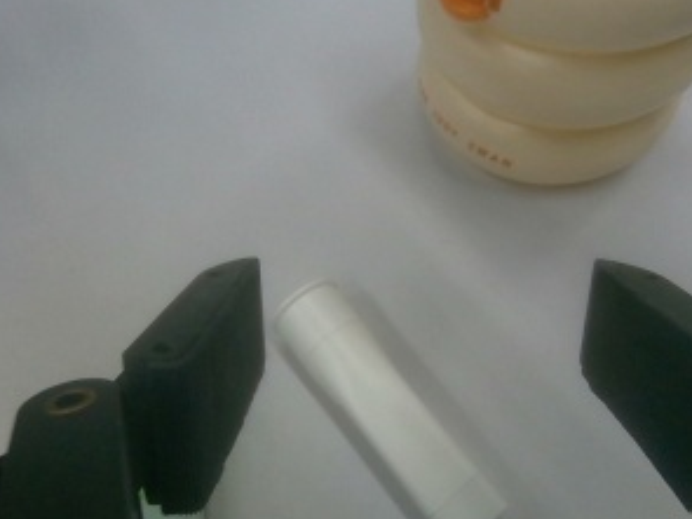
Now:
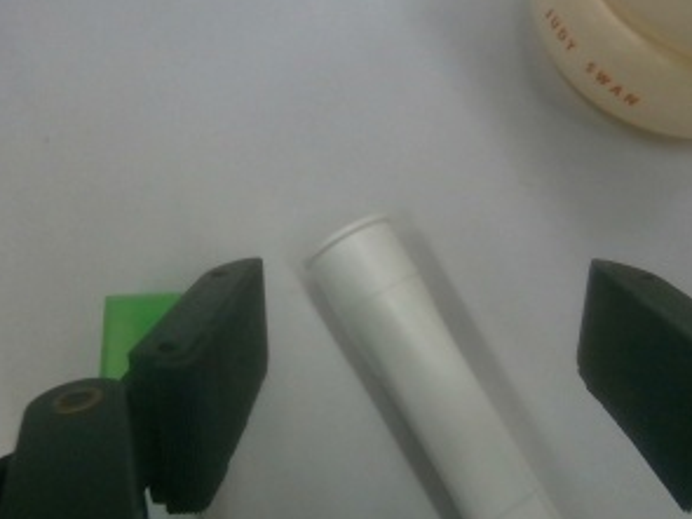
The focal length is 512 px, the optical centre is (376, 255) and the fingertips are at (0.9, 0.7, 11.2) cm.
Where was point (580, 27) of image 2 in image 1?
[457, 119]
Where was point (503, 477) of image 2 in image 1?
[445, 467]
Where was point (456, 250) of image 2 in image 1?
[396, 301]
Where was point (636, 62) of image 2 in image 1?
[502, 136]
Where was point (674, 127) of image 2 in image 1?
[548, 178]
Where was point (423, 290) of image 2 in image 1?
[366, 331]
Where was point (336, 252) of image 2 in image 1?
[293, 310]
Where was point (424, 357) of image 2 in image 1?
[368, 379]
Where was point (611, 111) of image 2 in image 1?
[498, 175]
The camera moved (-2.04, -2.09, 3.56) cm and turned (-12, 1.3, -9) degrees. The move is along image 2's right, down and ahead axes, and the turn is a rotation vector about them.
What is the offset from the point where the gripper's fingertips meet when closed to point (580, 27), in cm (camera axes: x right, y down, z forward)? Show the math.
Same point in image 1: (457, 119)
Lens distortion: small
Without the rotation = (457, 119) rotated by (12, -1.3, 9) degrees = (482, 12)
Shift in x = 482 - 580 = -98 px
Pixels from centre = 482 - 376 = 106 px
Depth = (focal length × move right - pixels from centre × move ahead) / shift = (512 × (-2.04) - 106 × 3.56) / (-98) = (-1044.48 - 377.36) / (-98) = -1421.84 / (-98) = 14.5 cm
Right of the camera = (x - centre x) × depth / focal length = (580 - 376) × 14.5 / 512 = 5.8 cm
Down from the camera = (y - centre y) × depth / focal length = (27 - 255) × 14.5 / 512 = -6.5 cm
Offset = (right, down, depth) - fingertips = (5.8, -6.5, 14.5) - (0.9, 0.7, 11.2) = (4.9, -7.2, 3.3) cm
Would the fingertips close on that exact spot? no
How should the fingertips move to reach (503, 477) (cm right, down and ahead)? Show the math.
Same point in image 1: (445, 467)
Lens distortion: small
Without the rotation = (445, 467) rotated by (12, -1.3, 9) degrees = (406, 356)
Shift in y = 356 - 477 = -121 px
Pixels from centre = 356 - 255 = 101 px
Depth = (focal length × move down - pixels from centre × move ahead) / shift = (512 × (-2.09) - 101 × 3.56) / (-121) = (-1070.08 - 359.56) / (-121) = -1429.64 / (-121) = 11.8 cm
Right of the camera = (x - centre x) × depth / focal length = (503 - 376) × 11.8 / 512 = 2.9 cm
Down from the camera = (y - centre y) × depth / focal length = (477 - 255) × 11.8 / 512 = 5.1 cm
Offset = (right, down, depth) - fingertips = (2.9, 5.1, 11.8) - (0.9, 0.7, 11.2) = (2.0, 4.4, 0.6) cm
Would the fingertips close on that exact spot? no
